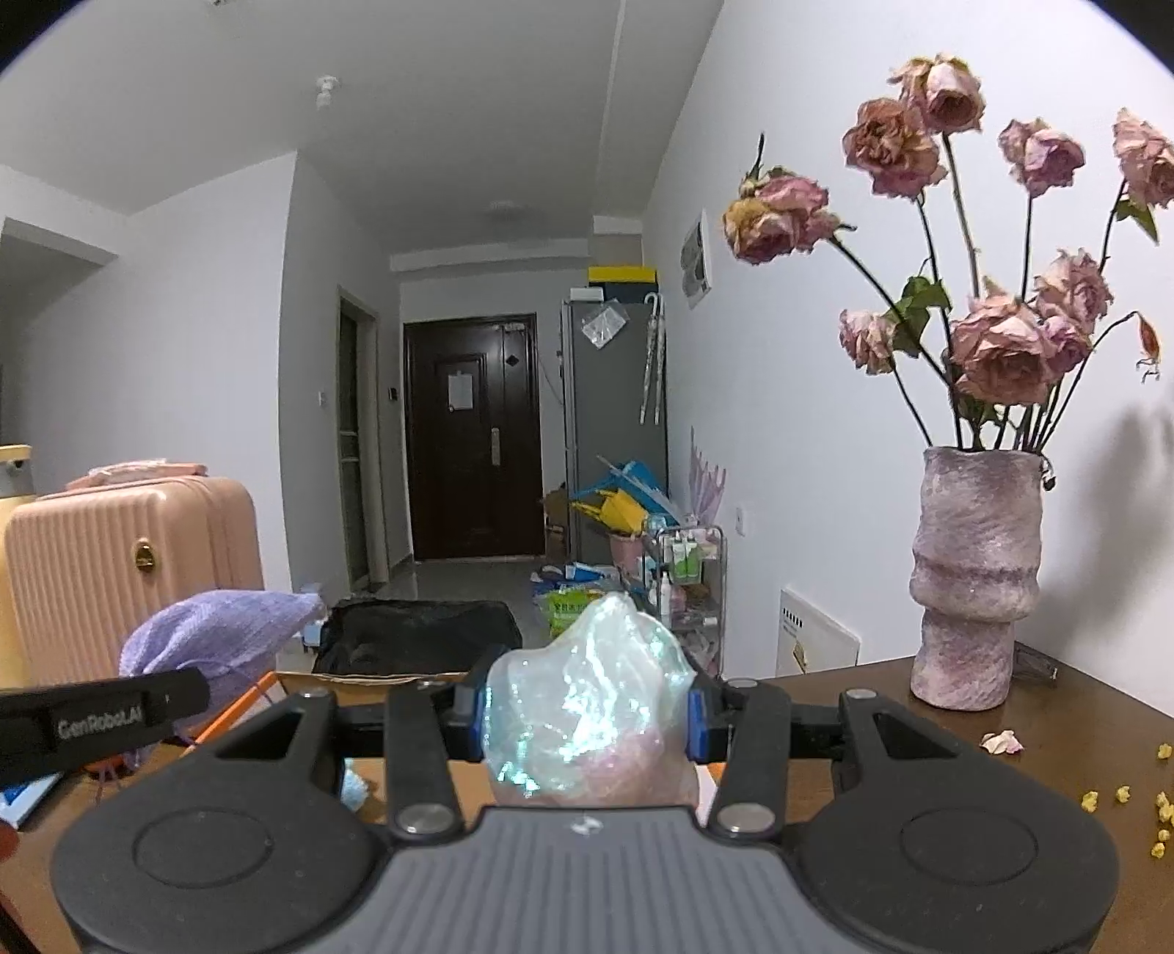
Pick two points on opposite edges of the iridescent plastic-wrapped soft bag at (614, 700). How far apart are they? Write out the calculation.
Real size ~ 4.0 cm
Endpoints: (486, 700), (686, 700)
Size in pixels = 686 - 486 = 200 px
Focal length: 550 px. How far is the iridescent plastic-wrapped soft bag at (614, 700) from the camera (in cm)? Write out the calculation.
Depth = focal length * real size / size in pixels = 550 * 4.0 / 200 = 11.0 cm
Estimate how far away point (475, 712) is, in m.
0.096
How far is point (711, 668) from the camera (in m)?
2.045
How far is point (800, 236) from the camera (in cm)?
27.3
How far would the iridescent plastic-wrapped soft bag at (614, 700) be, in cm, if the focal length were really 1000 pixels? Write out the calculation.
Depth = focal length * real size / size in pixels = 1000 * 4.0 / 200 = 20.0 cm
